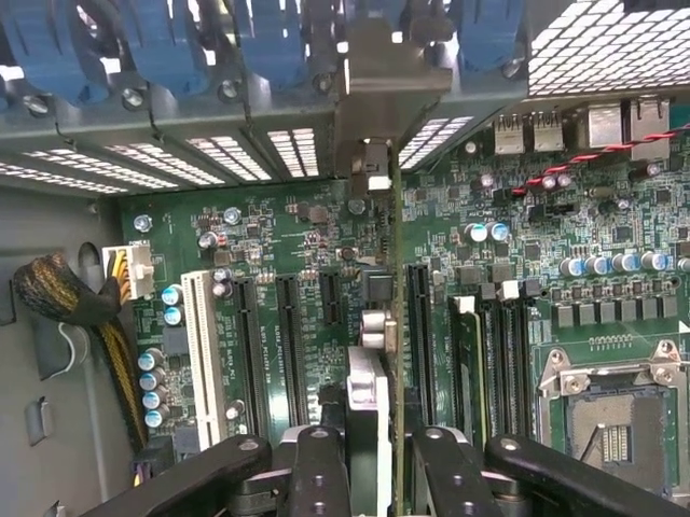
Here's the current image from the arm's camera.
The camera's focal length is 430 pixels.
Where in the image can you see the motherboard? (281, 226)
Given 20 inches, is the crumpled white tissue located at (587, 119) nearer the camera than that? I don't see a crumpled white tissue.
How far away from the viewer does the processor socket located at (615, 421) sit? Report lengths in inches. Estimated at 8.3 inches.
